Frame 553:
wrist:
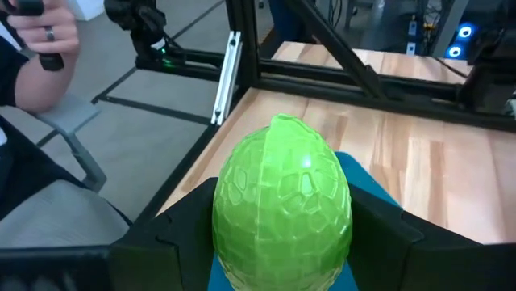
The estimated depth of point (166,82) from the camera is 81.0 in.
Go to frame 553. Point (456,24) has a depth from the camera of 48.8 in.
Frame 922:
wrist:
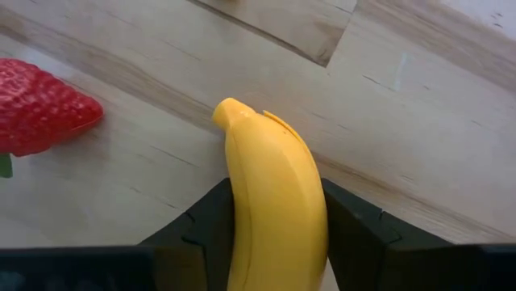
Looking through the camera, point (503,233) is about 4.5 in away.
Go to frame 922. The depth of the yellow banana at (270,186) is 3.1 in.
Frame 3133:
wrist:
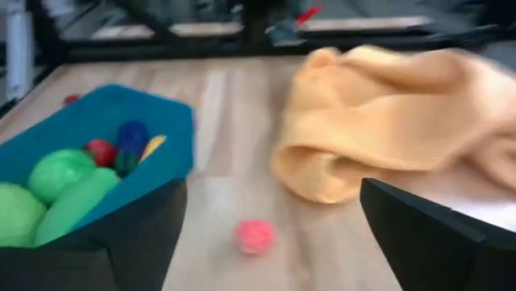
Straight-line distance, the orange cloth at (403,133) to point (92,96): 13.2 in.
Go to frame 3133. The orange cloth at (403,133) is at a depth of 11.1 in.
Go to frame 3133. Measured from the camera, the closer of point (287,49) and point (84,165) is point (84,165).
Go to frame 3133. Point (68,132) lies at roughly 10.3 in from the camera.
